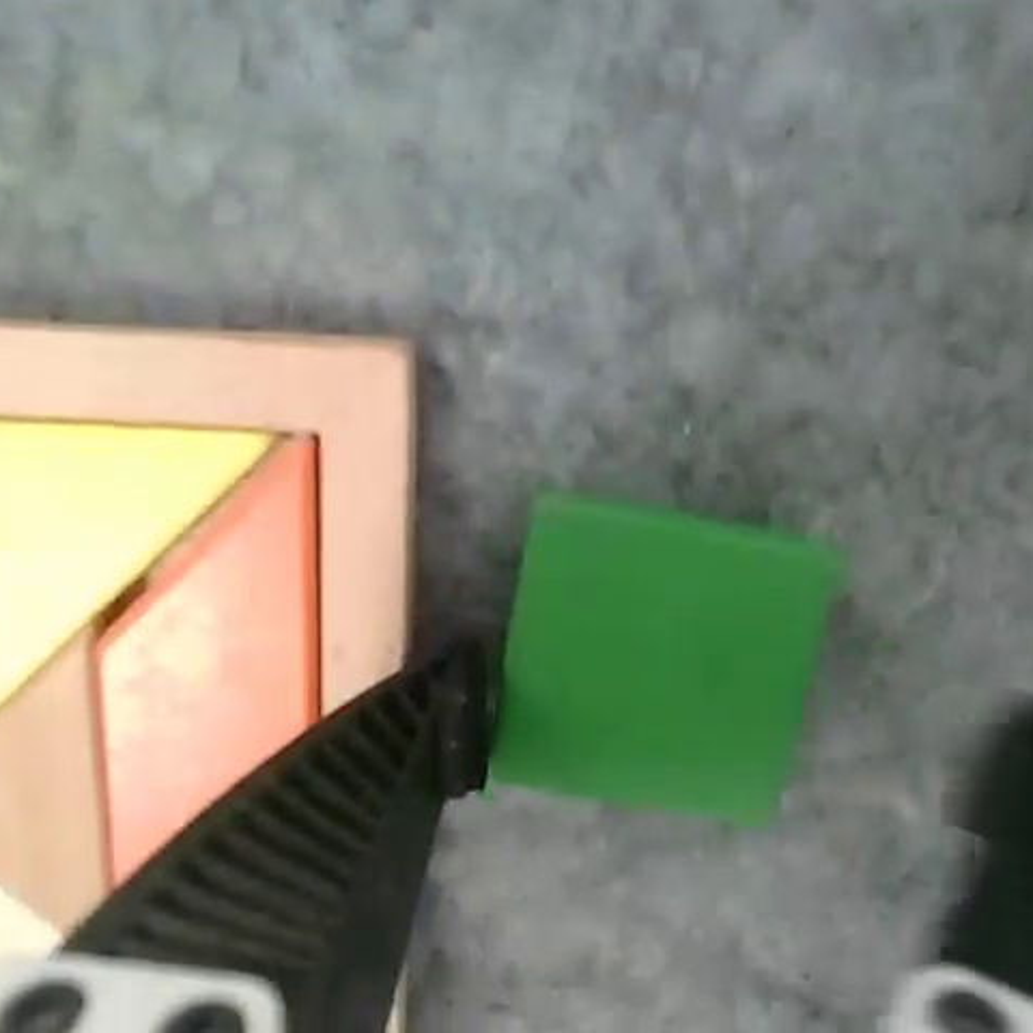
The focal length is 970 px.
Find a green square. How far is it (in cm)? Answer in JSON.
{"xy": [663, 659], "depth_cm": 11.8}
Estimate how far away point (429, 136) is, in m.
0.117
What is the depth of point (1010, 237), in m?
0.119
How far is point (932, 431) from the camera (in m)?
0.125
